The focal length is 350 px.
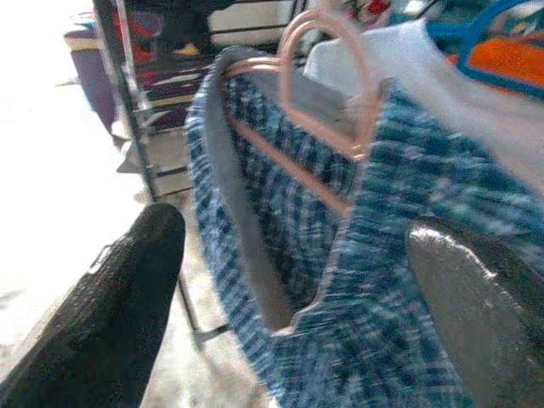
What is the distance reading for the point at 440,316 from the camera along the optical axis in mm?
82

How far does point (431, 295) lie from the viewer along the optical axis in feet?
0.284

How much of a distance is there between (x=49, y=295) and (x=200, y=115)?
0.883 meters

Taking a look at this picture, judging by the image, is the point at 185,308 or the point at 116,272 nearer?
the point at 116,272

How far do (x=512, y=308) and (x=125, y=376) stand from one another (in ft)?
0.237

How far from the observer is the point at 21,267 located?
37.48 inches

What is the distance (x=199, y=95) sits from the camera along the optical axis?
249mm

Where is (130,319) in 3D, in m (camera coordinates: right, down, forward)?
(-0.028, 0.023, 0.066)

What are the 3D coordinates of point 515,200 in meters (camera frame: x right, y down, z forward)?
(0.103, -0.002, 0.144)

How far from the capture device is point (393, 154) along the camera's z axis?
16.3cm

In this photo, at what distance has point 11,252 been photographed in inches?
38.97

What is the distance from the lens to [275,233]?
27.8 cm

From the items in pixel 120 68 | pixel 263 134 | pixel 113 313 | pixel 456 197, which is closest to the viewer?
pixel 113 313

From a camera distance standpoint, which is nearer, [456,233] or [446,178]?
[456,233]

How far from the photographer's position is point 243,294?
11.22 inches

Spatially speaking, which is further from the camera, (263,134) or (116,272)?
(263,134)

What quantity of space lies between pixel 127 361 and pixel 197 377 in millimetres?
779

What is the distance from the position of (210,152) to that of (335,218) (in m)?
0.104

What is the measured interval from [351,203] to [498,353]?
12.3cm

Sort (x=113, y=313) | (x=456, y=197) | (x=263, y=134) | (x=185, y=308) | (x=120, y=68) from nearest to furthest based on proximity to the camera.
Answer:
(x=113, y=313), (x=456, y=197), (x=263, y=134), (x=120, y=68), (x=185, y=308)

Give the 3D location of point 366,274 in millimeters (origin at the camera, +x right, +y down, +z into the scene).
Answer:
(54, 41, 197)

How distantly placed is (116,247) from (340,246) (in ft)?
0.461

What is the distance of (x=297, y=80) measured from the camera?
205mm
